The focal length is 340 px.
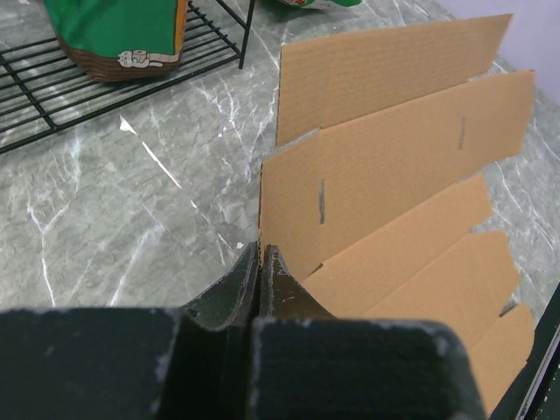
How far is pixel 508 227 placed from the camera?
0.406 metres

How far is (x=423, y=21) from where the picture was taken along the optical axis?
572mm

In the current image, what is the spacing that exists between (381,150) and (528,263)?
0.947 feet

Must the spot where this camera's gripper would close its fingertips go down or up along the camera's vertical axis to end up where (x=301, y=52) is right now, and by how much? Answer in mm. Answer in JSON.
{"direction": "up", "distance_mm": 87}

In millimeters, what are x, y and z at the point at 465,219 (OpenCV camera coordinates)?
(177, 7, 324)

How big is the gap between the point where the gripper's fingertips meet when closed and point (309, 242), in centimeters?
6.0

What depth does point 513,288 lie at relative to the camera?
35.9 cm

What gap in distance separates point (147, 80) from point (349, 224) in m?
0.270

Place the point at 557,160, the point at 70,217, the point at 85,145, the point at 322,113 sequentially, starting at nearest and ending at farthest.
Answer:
the point at 322,113, the point at 70,217, the point at 85,145, the point at 557,160

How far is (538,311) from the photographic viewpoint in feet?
1.185

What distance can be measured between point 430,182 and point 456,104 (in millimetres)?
65

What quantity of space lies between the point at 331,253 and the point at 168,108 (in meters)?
0.236

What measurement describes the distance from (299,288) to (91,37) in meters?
0.299

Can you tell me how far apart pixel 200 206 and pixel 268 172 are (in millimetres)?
167

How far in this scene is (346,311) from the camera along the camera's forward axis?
240mm

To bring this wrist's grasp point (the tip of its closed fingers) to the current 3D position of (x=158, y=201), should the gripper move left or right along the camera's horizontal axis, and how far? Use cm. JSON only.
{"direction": "left", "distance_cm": 10.1}

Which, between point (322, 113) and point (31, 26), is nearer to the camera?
point (322, 113)

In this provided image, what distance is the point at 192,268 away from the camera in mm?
285

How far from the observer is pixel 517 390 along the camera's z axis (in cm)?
31.4

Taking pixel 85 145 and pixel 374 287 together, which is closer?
pixel 374 287

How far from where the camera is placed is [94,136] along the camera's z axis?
31.5 cm

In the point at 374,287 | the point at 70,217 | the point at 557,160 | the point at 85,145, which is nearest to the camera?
the point at 374,287

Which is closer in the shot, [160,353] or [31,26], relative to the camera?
[160,353]

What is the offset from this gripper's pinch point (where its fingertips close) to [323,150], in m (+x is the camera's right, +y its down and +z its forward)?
(0.030, -0.051, 0.040)

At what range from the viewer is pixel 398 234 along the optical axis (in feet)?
0.867

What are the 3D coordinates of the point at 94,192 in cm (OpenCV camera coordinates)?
(-15.8, -1.7, 29.2)

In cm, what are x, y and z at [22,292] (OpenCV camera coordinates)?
(-18.6, 5.8, 24.5)
